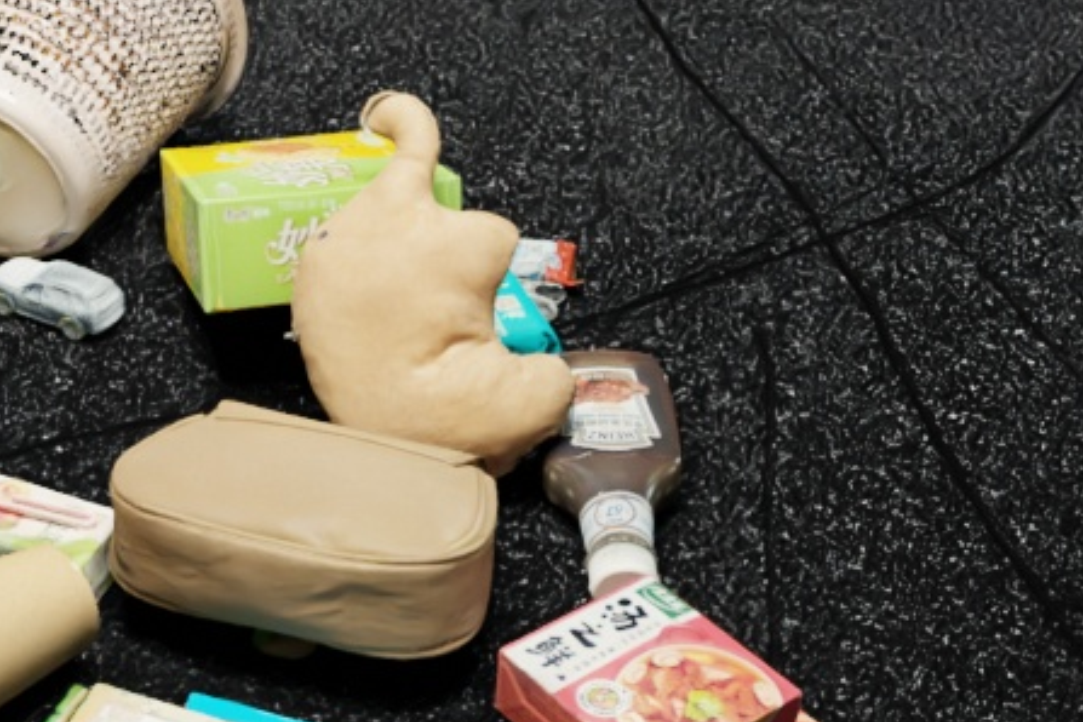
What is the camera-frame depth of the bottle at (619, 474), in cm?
124.8
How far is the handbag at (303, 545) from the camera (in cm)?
117.1
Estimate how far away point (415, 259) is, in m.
1.207
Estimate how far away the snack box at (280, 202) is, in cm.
137.5
